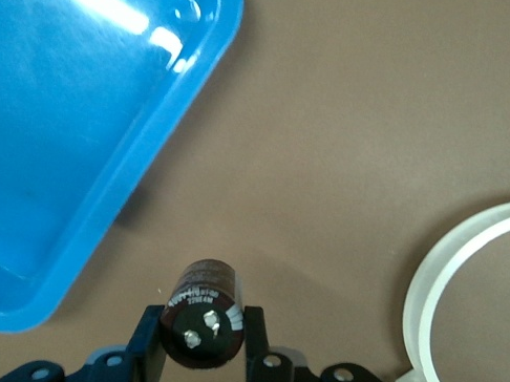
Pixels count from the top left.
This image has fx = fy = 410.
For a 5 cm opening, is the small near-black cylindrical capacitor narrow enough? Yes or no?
Yes.
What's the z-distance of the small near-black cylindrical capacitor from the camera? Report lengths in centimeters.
Approximately 14.1 cm.
